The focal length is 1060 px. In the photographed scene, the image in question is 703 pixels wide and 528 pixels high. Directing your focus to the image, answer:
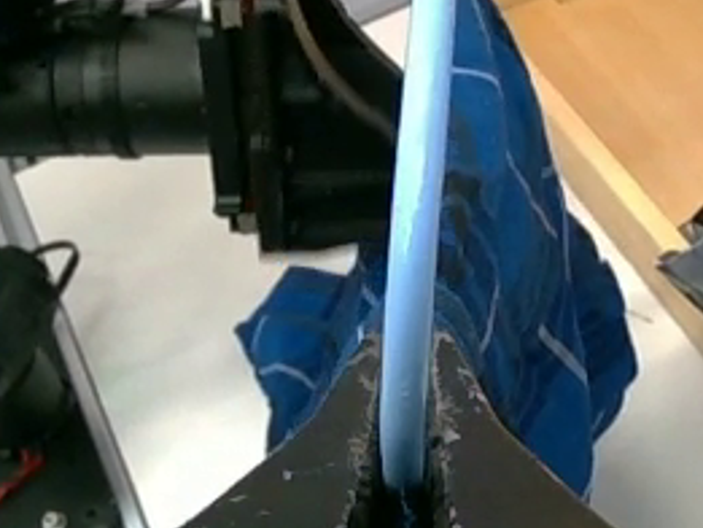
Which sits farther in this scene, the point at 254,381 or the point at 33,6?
the point at 254,381

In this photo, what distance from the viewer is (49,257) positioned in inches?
31.03

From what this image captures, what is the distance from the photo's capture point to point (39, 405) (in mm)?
653

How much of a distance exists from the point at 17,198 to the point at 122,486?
0.918 feet

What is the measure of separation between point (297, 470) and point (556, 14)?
813 millimetres

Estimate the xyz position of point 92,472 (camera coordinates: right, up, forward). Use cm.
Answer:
(-15.4, -12.5, 65.6)

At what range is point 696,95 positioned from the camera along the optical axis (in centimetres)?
77.9

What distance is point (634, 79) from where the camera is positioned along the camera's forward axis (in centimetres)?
80.0

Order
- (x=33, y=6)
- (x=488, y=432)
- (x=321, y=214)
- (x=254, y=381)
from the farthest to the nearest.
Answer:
(x=254, y=381)
(x=321, y=214)
(x=33, y=6)
(x=488, y=432)

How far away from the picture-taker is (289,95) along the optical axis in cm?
37.1

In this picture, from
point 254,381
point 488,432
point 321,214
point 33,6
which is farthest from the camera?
point 254,381

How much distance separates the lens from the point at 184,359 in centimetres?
71.1

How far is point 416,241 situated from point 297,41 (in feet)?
0.827

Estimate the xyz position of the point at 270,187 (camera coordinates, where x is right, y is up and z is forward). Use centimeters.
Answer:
(-2.8, 2.8, 38.4)

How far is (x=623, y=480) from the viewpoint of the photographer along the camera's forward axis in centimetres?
60.7

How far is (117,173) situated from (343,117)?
1.594 ft

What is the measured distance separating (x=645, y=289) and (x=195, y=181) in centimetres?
34.6

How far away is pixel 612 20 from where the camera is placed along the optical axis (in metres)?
0.845

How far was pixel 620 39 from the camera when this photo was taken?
830 millimetres

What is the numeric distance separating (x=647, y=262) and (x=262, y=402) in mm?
262

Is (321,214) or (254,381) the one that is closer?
(321,214)

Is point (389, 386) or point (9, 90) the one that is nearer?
point (389, 386)

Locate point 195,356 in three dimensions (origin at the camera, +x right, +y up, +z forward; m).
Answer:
(-0.102, -0.061, 0.711)
